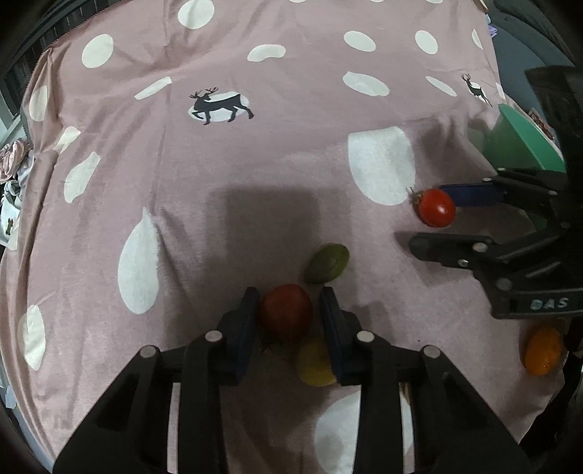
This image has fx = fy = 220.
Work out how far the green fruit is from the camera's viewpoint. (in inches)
4.9

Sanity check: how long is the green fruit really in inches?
1.1

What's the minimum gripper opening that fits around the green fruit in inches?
0.8

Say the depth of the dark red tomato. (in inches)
3.9

